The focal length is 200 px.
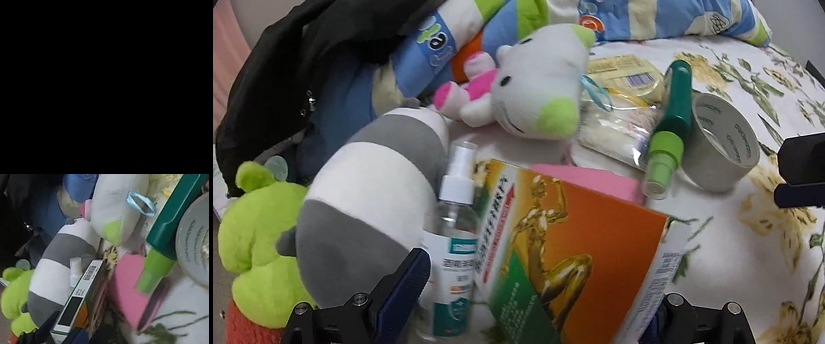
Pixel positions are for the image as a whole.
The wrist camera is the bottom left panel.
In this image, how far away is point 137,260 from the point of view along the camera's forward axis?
0.25m

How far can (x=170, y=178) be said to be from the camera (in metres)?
0.24

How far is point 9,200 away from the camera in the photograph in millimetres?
423

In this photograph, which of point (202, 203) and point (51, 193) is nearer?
point (202, 203)

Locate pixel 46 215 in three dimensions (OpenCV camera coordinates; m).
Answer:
(-0.152, -0.108, 0.481)

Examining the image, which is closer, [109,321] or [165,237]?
[165,237]

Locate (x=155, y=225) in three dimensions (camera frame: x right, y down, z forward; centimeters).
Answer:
(4.2, -2.9, 16.2)

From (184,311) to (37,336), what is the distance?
0.589 feet

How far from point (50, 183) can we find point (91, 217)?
238 mm

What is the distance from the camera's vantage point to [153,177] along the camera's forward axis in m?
0.27

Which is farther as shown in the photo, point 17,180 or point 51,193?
point 51,193

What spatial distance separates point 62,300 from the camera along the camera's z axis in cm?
30.4

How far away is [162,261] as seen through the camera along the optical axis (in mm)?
169

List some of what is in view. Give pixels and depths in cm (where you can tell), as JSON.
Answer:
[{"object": "box", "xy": [80, 298]}, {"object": "green bottle", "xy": [179, 216], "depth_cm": 14.9}]

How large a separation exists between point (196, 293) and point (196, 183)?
3.99 inches

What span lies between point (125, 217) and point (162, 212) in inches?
3.29

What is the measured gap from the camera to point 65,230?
361 mm

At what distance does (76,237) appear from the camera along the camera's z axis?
344mm
